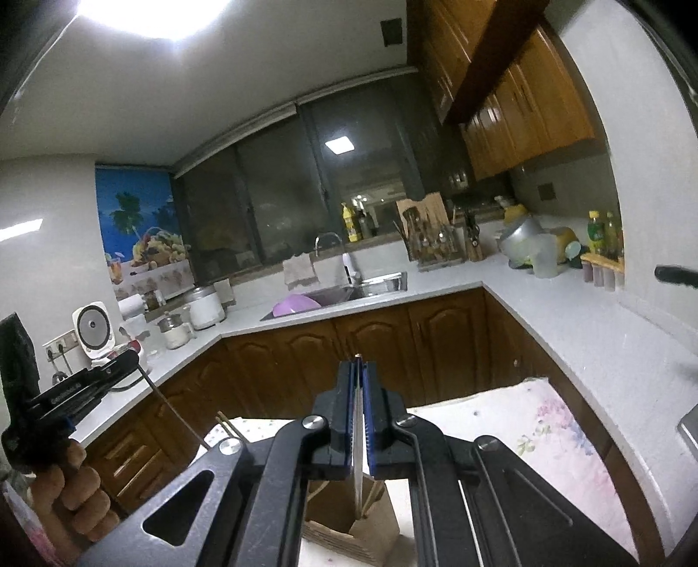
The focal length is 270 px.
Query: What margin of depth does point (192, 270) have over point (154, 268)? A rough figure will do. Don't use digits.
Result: Forty-three centimetres
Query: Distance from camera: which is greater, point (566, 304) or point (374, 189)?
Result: Point (374, 189)
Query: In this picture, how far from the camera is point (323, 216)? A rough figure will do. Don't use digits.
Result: One hundred eighty-six centimetres
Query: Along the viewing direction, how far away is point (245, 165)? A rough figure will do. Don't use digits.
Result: One hundred eighty-six centimetres
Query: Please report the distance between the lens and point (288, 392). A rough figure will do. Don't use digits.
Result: One hundred forty-six centimetres
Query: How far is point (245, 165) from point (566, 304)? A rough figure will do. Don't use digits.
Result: Two hundred twenty-five centimetres
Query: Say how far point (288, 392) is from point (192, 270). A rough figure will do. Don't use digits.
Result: One hundred fifty centimetres
